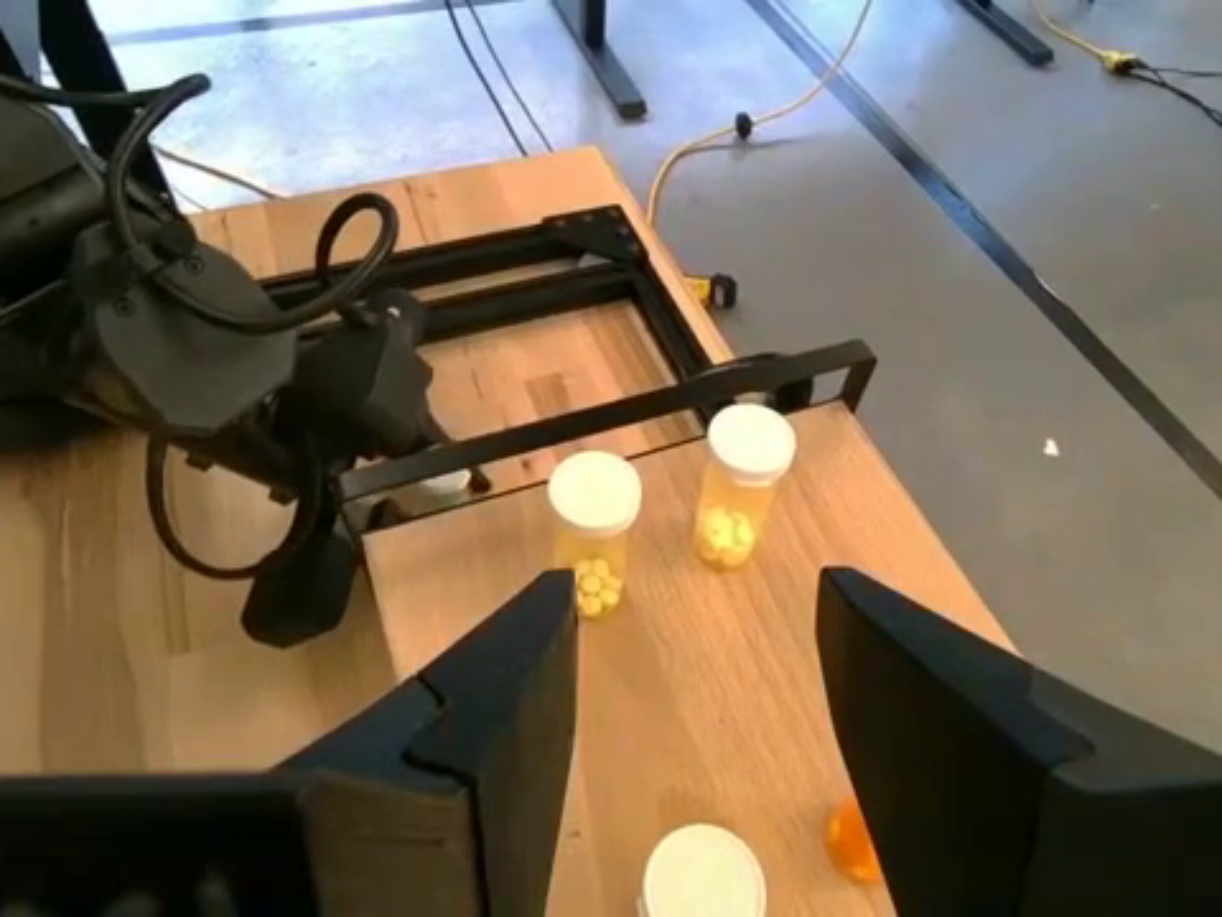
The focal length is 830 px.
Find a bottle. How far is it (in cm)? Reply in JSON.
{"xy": [749, 431], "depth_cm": 24.8}
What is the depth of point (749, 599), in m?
0.282
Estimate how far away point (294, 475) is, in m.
0.350
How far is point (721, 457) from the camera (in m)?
0.242
